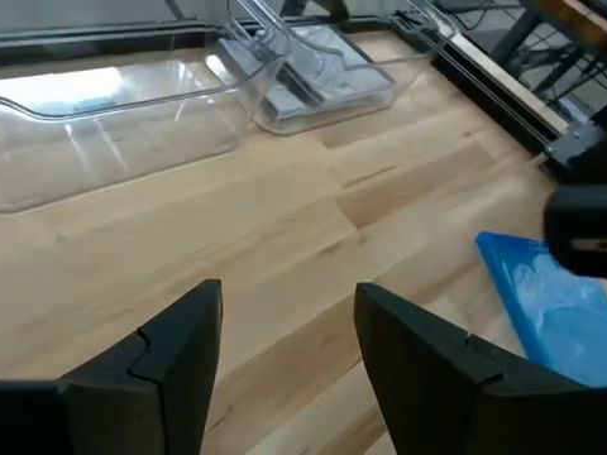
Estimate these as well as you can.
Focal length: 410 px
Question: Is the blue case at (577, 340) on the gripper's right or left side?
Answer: right

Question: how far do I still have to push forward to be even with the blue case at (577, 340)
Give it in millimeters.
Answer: 222

